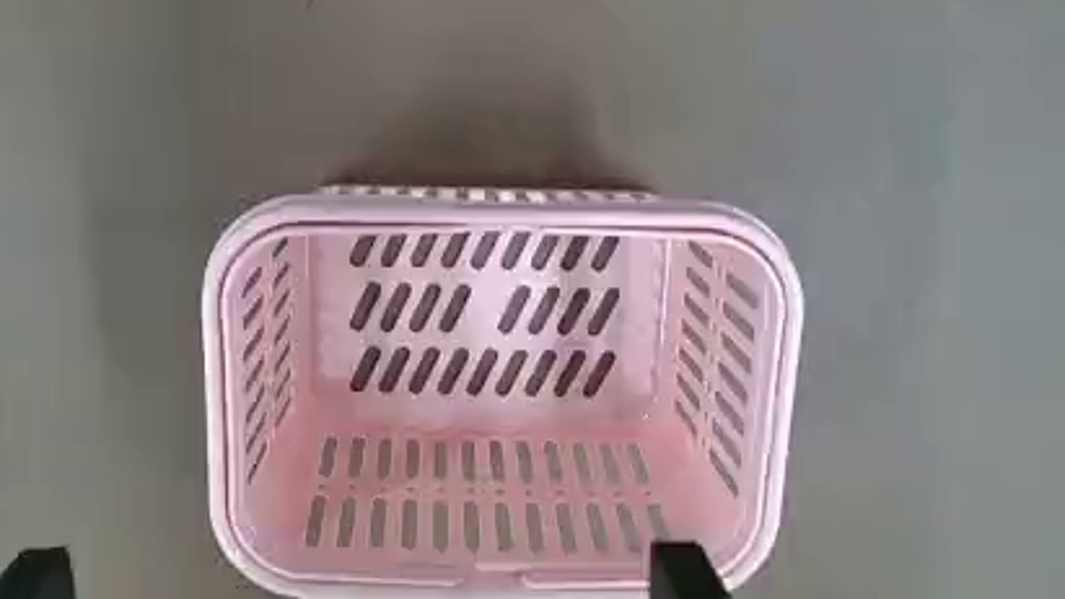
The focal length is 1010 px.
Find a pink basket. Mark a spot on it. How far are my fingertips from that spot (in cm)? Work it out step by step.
Where the fingertips would meet: pixel (370, 551), depth ≈ 15.6 cm
Pink basket: pixel (483, 390), depth ≈ 63.0 cm
Ahead = object depth − fingertip depth = 63.0 − 15.6 = 47.4 cm
Right of the fingertips ≈ 4.5 cm
Down from the fingertips ≈ 6.5 cm
Distance = √(ahead² + right² + down²) = √(47.4² + 4.5² + 6.5²) = 48.1 cm
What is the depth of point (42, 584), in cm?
12.7
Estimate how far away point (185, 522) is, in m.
0.655
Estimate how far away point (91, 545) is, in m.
0.661
